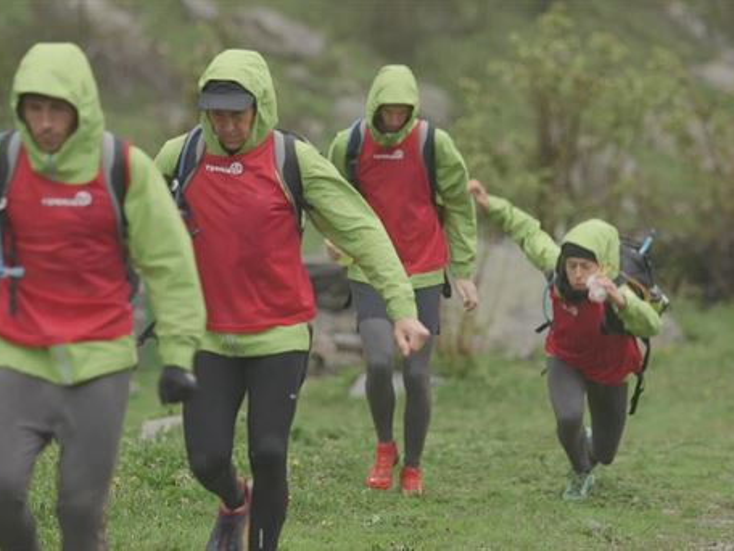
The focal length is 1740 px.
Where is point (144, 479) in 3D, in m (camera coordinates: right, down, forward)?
(-1.33, 1.22, 10.38)

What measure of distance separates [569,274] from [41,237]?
4.31m

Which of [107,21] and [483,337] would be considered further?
[107,21]

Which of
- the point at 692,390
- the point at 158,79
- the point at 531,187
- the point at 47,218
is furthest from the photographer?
the point at 158,79

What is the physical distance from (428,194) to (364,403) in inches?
295

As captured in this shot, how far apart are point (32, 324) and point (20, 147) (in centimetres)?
66

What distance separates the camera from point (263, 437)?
7.68m

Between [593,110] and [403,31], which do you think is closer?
[593,110]

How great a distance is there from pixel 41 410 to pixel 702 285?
2084 centimetres

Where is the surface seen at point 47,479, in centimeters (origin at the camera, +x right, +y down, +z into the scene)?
(-185, 118, 1002)

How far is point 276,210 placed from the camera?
7.66 m

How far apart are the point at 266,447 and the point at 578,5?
34.8 meters

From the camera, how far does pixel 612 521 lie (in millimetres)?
10222

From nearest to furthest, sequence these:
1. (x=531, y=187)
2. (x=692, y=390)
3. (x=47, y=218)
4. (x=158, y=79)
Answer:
(x=47, y=218) → (x=692, y=390) → (x=531, y=187) → (x=158, y=79)

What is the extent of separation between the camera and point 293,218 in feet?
25.5

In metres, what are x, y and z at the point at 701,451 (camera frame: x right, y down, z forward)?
(2.66, 1.40, 13.88)

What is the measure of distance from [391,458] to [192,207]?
3757 mm

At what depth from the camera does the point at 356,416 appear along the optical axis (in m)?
17.2

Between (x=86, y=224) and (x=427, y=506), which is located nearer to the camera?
(x=86, y=224)

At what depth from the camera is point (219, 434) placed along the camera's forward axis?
25.1ft

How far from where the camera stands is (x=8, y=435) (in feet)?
20.8

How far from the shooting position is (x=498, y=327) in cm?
2153

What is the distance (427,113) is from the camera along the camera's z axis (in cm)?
3468
